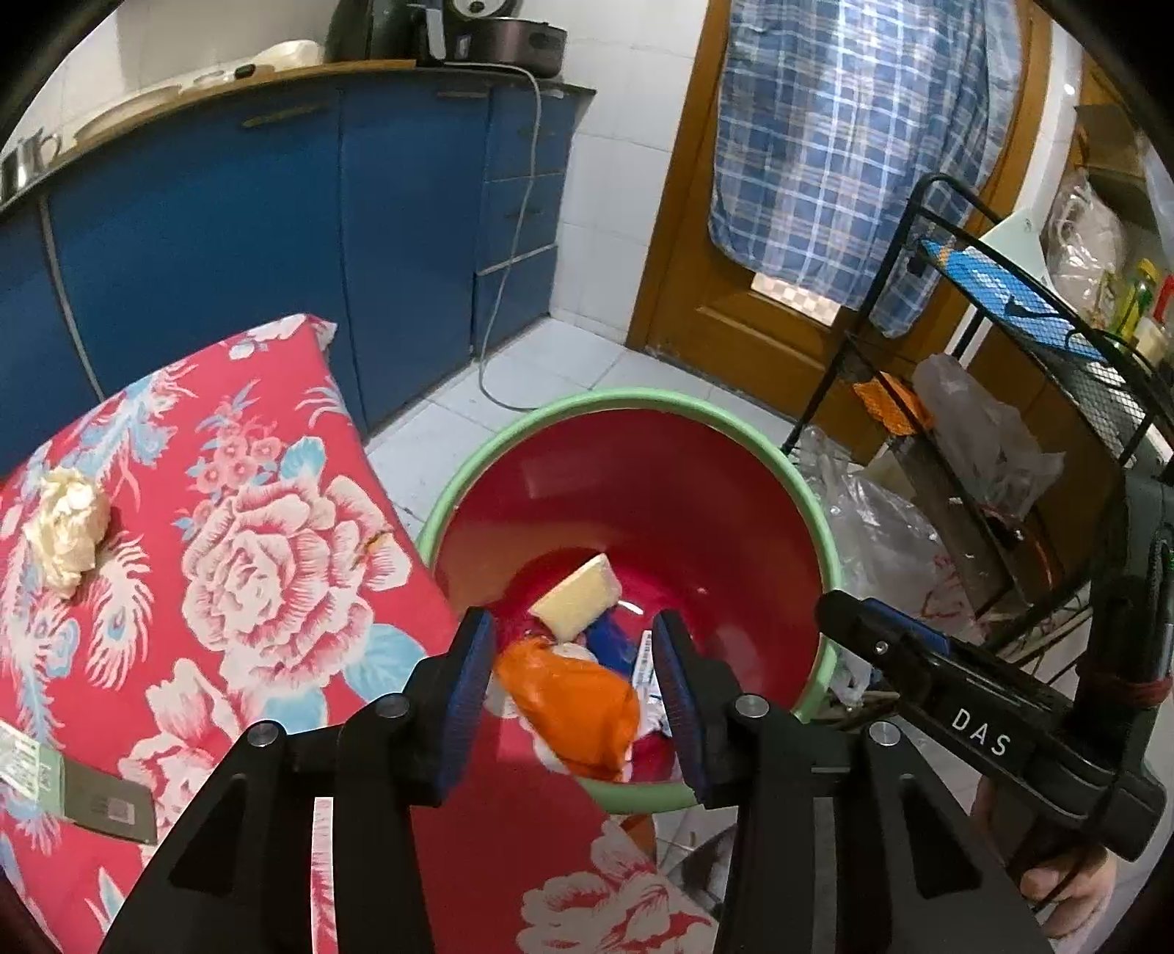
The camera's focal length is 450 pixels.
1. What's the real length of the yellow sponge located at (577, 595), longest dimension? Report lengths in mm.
close to 87mm
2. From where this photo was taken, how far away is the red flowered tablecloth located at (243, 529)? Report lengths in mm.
176mm or so.
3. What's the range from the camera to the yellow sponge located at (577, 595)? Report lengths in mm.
436mm, roughly.
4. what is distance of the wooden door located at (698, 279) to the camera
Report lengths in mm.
Maybe 1133mm.
